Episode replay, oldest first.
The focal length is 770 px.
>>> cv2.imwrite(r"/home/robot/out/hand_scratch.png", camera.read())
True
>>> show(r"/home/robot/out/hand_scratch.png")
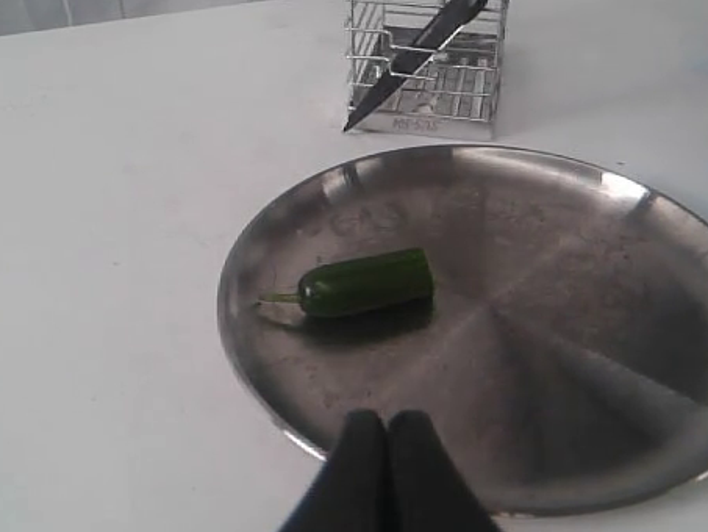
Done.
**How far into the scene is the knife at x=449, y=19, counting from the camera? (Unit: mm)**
~469 millimetres

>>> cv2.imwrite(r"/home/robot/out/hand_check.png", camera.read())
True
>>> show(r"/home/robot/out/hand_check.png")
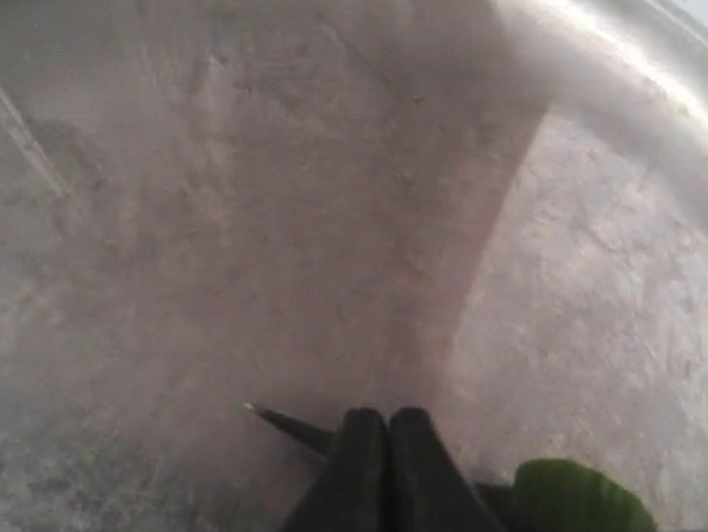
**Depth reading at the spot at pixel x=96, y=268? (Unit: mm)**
~130 millimetres

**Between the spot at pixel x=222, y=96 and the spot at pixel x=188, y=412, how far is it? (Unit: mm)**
~58 millimetres

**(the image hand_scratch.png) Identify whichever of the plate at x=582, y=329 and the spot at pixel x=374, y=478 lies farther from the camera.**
The plate at x=582, y=329

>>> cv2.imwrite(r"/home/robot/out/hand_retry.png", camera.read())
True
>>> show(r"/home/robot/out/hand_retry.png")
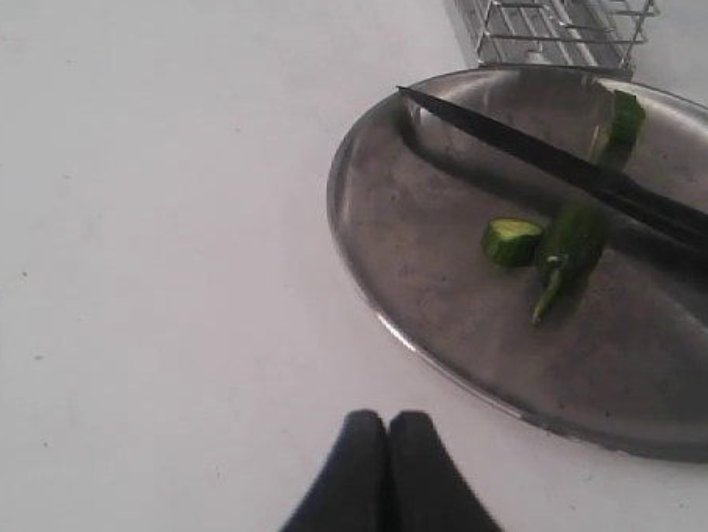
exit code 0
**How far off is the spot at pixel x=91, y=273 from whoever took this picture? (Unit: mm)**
~314 millimetres

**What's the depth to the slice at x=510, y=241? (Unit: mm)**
~340 millimetres

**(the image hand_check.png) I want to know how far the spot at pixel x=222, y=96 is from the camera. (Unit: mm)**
~144 millimetres

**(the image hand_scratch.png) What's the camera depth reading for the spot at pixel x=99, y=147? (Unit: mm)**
~513 millimetres

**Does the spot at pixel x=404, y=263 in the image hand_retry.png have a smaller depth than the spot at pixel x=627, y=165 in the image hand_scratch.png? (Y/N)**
Y

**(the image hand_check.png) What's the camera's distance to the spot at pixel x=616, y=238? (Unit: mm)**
~160 millimetres

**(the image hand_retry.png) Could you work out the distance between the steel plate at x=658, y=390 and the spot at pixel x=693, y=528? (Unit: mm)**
~55 millimetres

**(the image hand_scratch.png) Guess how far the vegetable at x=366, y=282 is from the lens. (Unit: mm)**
~356 millimetres

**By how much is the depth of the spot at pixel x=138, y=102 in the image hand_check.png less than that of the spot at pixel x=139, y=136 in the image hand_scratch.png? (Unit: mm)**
386 millimetres

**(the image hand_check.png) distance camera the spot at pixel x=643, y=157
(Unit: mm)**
~168 millimetres

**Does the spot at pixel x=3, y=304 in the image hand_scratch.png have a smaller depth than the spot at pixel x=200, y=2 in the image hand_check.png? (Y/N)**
N

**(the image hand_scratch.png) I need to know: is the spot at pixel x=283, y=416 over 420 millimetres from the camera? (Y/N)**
N

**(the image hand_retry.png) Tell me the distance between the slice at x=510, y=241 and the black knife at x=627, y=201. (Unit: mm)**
~59 millimetres

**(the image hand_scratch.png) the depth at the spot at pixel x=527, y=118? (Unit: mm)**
~548 millimetres

